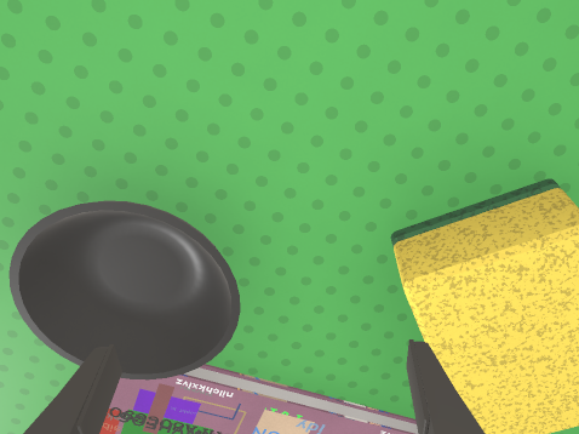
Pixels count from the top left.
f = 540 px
Operator: Are you pointing at the bowl near (x=125, y=287) closely enough that the miss is under 3 centimetres? (Y/N)
Robot: N
Operator: distance from camera to the bowl near (x=125, y=287), in centimeters? Answer in a sentence.
Robot: It's roughly 20.4 centimetres from the lens.
Operator: Would lining up on the sponge near (x=515, y=310) mean heading right? (Y/N)
Robot: Y
Operator: How far ahead, along the approach direction, is the sponge near (x=515, y=310) from the gripper fingers, in centimeters? Tell me briefly.
Robot: 4.6 centimetres in the pointing direction.
Operator: What's the distance from the claw tips to the point at (x=439, y=46), in centimeters? Tell me briefly.
Robot: Estimated at 10.6 centimetres.
Operator: my fingertips and the point at (x=521, y=80), less than 30 centimetres apart? (Y/N)
Robot: Y
